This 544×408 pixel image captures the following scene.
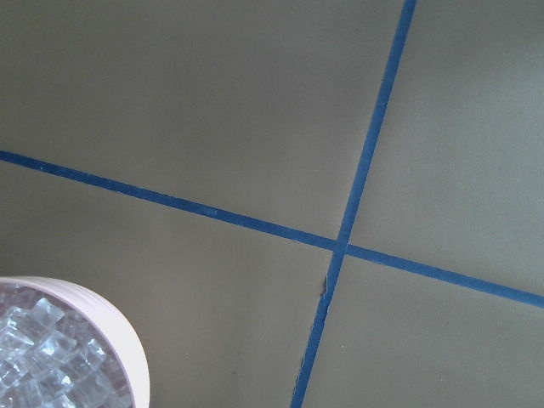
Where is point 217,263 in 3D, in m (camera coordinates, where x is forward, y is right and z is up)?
(0.363, -0.052, -0.057)

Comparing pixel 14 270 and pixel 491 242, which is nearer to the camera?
pixel 491 242

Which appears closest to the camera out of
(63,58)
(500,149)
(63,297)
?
(63,297)

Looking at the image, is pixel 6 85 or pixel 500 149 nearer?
pixel 500 149

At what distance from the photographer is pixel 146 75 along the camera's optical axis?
0.360 meters

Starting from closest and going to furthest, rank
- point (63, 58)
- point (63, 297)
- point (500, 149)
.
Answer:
1. point (63, 297)
2. point (500, 149)
3. point (63, 58)

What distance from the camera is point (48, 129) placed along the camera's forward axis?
36.9 centimetres

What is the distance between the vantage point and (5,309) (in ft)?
1.058

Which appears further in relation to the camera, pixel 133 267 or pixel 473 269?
pixel 133 267

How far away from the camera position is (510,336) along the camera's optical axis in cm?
34.7

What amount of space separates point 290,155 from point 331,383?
21.2 centimetres

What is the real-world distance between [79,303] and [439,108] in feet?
1.079

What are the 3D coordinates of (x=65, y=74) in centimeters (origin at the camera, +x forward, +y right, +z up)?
(36.5, -19.3, 12.0)

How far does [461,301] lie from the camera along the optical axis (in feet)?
1.144

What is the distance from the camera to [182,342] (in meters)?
0.369

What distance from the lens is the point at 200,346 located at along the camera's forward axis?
368mm

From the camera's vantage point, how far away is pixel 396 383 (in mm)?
356

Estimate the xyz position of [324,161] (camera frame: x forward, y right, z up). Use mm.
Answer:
(352, 46, 37)

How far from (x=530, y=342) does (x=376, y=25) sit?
311mm

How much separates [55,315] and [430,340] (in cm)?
31.9

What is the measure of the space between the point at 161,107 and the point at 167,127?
2.0 cm

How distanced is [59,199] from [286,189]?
0.705 ft

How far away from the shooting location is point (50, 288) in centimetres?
27.8
